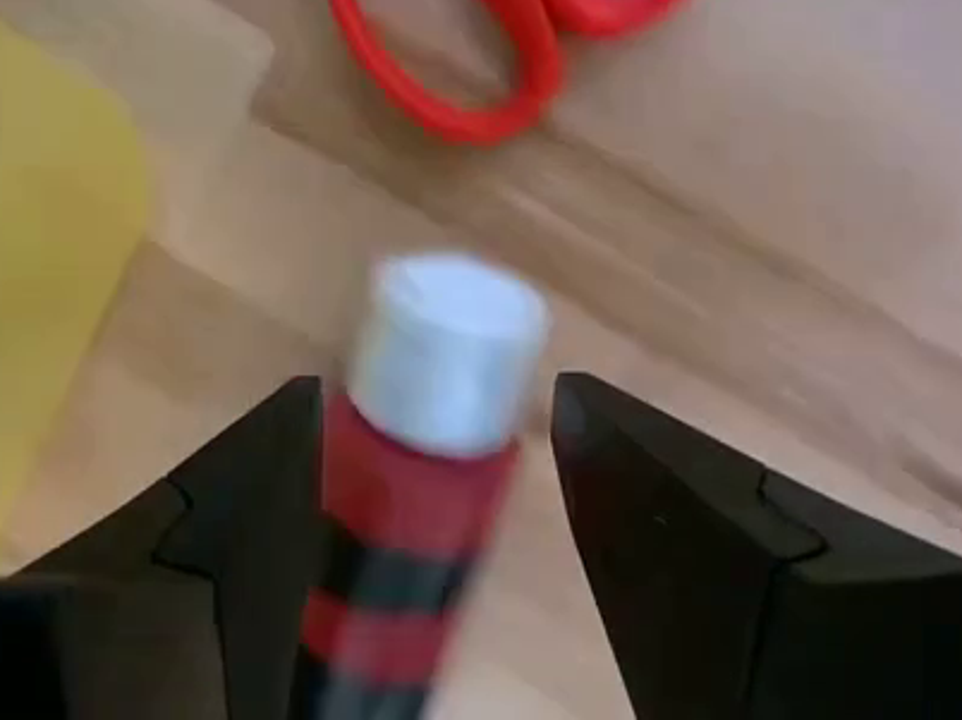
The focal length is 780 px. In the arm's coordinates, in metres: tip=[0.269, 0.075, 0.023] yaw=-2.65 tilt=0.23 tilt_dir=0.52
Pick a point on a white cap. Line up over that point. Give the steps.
White cap: pixel (446, 348)
Going straight down, the gripper lands at: (470, 361)
Gap right in the picture ≈ -0.004 m
Gap up in the picture ≈ 0.002 m
Picture right, in the arm's axes = (cos(yaw), sin(yaw)) = (cos(-2.65), sin(-2.65)) = (-0.882, -0.472)
Picture up, in the arm's axes = (-sin(yaw), cos(yaw)) = (0.472, -0.882)
Move = gap right × picture right + gap up × picture up = -0.004 × (-0.882, -0.472) + 0.002 × (0.472, -0.882) = (0.004, 0.000) m
New position = tip + move = (0.269, 0.075) + (0.004, 0.000) = (0.273, 0.075) m
Distance to move = √(0.004² + 0.000²) = 0.004 m
Lined up to begin with (within 0.02 m)? 0.004 < 0.02, so yes
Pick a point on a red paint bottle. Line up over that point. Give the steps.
Red paint bottle: pixel (398, 529)
Going straight down, the gripper lands at: (470, 361)
Gap right in the picture ≈ -0.010 m
Gap up in the picture ≈ -0.029 m
Picture right, in the arm's axes = (cos(yaw), sin(yaw)) = (cos(-2.65), sin(-2.65)) = (-0.882, -0.472)
Picture up, in the arm's axes = (-sin(yaw), cos(yaw)) = (0.472, -0.882)
Move = gap right × picture right + gap up × picture up = -0.010 × (-0.882, -0.472) + (-0.029) × (0.472, -0.882) = (-0.005, 0.030) m
New position = tip + move = (0.269, 0.075) + (-0.005, 0.030) = (0.264, 0.105) m
Distance to move = √((-0.005)² + 0.030²) = 0.030 m
Lined up to begin with (within 0.02 m)? 0.030 ≥ 0.02, so no
